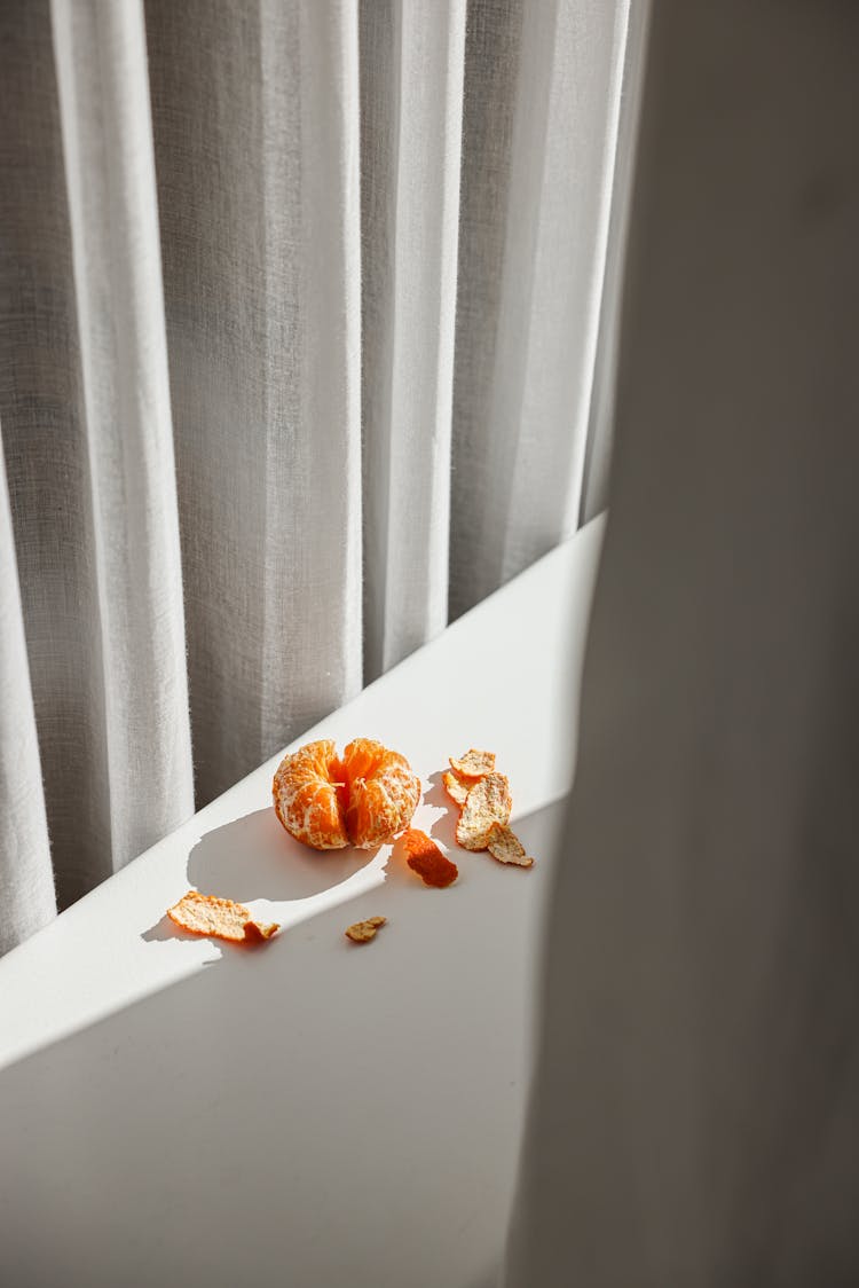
1. How far into the scene is the small orange peel fragment at (219, 918), counting from the camera? Use a full sentence.
The small orange peel fragment at (219, 918) is at a depth of 0.673 m.
2. From the small orange peel fragment at (219, 918), how far is the peeled tangerine at (345, 795)? Use a full sentence.
From the small orange peel fragment at (219, 918) to the peeled tangerine at (345, 795) it is 0.075 m.
3. Looking at this photo, what's the depth of the peeled tangerine? Use a full sentence.
The depth at the peeled tangerine is 0.714 m.
4. Find out if the surface at (822, 1028) is farther than 0.8 m from the camera
no
5. What's the front-to-back distance from the surface at (848, 913) to the surface at (13, 729), relative to the camera? Use a full sentence.
The camera's distance to the surface at (13, 729) is greater than its distance to the surface at (848, 913) by 0.228 m.
6. what depth is the surface at (493, 735) at
Use a full sentence.
In camera coordinates, the surface at (493, 735) has a depth of 0.785 m.
7. I'd like to know the distance between the surface at (493, 735) and the surface at (848, 913). Use a full sentence.
A straight line from the surface at (493, 735) to the surface at (848, 913) would be 0.394 m long.
